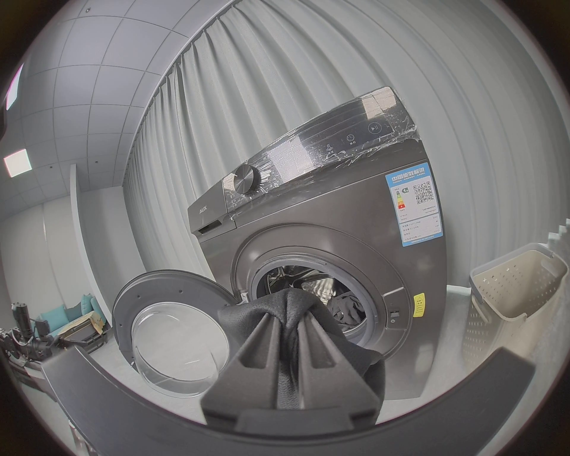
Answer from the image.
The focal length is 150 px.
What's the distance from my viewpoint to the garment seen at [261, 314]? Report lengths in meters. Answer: 0.084 m.
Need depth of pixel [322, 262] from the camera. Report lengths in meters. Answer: 0.279 m.
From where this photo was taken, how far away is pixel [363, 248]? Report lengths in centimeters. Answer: 23.8 cm.
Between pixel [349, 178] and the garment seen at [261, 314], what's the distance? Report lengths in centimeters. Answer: 21.3 cm.
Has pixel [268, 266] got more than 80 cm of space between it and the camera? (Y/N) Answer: N.
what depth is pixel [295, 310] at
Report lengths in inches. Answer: 3.1 in.
